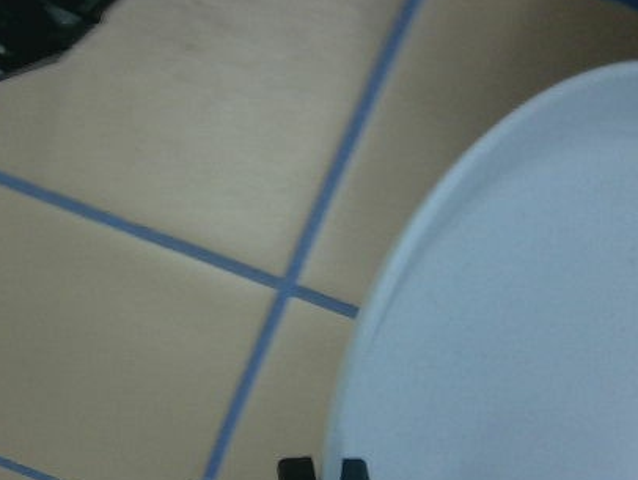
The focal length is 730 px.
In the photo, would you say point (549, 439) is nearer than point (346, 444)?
No

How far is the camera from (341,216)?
1.535 ft

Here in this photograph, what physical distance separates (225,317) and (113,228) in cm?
9.7

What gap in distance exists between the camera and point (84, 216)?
19.01 inches

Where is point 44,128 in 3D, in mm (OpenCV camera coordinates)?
(-178, -73, 462)

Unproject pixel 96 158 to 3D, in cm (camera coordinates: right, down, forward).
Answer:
(-14.5, -5.3, 46.6)

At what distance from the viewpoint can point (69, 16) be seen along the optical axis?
40.3 cm

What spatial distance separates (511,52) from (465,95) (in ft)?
0.11

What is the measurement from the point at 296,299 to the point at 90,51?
0.681 feet

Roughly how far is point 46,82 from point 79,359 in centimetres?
20.3

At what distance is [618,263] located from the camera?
0.757 ft

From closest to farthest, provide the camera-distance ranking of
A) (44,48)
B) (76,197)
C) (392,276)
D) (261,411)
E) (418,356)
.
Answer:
1. (392,276)
2. (418,356)
3. (44,48)
4. (76,197)
5. (261,411)

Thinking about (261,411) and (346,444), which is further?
(261,411)

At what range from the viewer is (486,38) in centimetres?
42.1

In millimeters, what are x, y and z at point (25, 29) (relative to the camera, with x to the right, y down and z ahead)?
(-161, -116, 391)

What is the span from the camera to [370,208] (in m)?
0.46

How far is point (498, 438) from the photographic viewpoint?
0.748ft

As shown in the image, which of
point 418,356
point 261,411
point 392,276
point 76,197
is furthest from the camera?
point 261,411

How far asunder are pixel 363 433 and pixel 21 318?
382 millimetres

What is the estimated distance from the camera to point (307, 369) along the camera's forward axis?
0.51 m

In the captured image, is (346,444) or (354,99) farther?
(354,99)

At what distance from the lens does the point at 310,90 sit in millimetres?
439

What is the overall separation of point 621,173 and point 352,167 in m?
0.24
